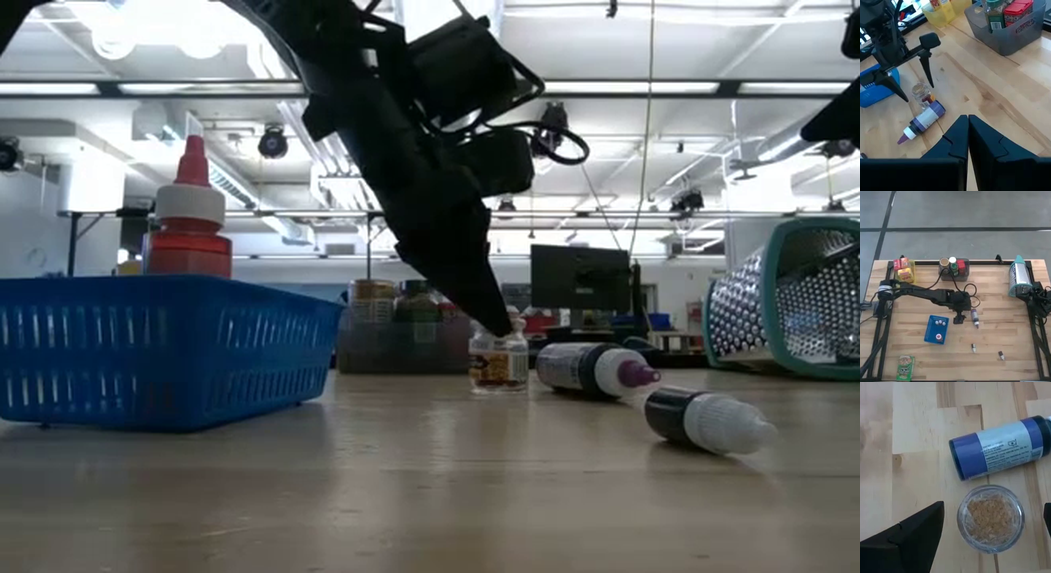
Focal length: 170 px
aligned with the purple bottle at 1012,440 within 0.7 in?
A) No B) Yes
A) No

